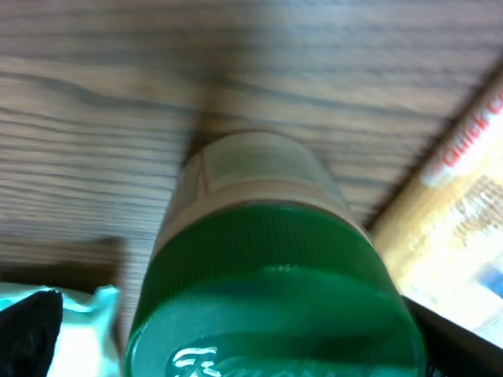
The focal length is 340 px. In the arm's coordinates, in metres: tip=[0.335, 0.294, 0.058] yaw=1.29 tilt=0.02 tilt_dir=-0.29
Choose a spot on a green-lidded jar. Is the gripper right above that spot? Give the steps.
Green-lidded jar: pixel (271, 303)
Going straight down, the gripper lands at: (222, 203)
Gap right in the image ~ 0.010 m
Gap up in the image ~ 0.024 m, after correcting for the viewing angle (in raw pixels, the point is below the landing spot)
Image right, in the arm's axes = (cos(yaw), sin(yaw)) = (cos(1.29), sin(1.29)) = (0.277, 0.961)
Image up, in the arm's axes = (-sin(yaw), cos(yaw)) = (-0.961, 0.277)
Move = gap right * image right + gap up * image up = 0.010 * (0.277, 0.961) + 0.024 * (-0.961, 0.277) = (-0.020, 0.016) m
Target = tip + move = (0.335, 0.294) + (-0.020, 0.016) = (0.315, 0.310) m
Length of the move = sqrt((-0.020)**2 + 0.016**2) = 0.026 m
Lined up (within 0.02 m)? 0.026 >= 0.02, so no
